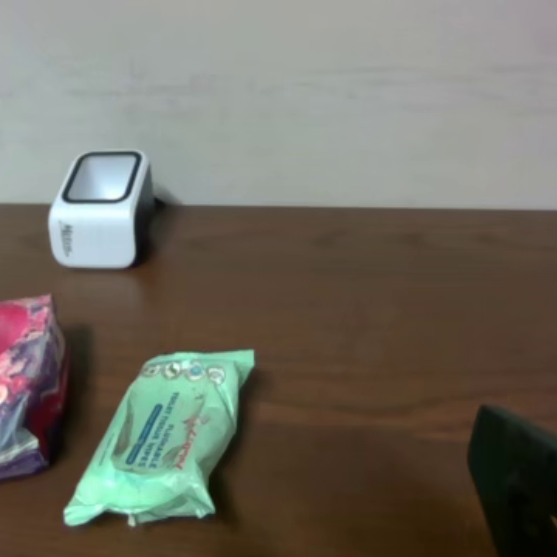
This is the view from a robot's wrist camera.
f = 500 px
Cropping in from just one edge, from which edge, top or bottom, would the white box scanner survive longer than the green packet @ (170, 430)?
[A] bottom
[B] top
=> A
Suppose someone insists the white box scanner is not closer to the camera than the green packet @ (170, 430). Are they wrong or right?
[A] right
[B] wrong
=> A
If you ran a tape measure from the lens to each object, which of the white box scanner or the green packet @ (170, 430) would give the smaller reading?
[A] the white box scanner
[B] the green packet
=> B
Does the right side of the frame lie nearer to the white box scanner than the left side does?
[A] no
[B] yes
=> A
